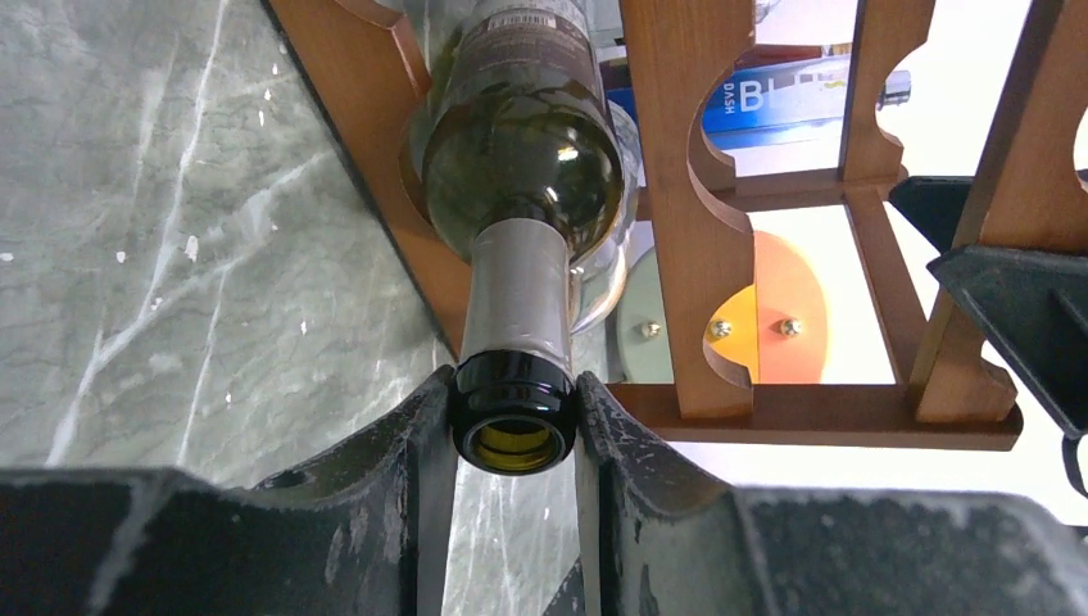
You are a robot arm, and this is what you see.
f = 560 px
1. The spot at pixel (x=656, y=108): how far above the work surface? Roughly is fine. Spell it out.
one hundred twenty-two millimetres
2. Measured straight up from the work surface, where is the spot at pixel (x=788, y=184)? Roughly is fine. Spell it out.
one hundred eighty-eight millimetres
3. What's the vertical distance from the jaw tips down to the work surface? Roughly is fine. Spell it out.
eighty-eight millimetres
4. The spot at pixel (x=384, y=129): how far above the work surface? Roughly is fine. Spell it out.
twenty-three millimetres
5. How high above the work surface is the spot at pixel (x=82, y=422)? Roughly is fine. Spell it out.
zero millimetres
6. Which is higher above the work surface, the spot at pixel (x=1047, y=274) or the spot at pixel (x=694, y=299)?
the spot at pixel (x=1047, y=274)
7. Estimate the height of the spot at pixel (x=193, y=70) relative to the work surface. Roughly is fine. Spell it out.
zero millimetres
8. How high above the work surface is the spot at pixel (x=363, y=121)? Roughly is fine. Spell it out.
seventeen millimetres
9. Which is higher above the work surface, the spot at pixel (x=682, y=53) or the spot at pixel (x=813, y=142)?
the spot at pixel (x=813, y=142)
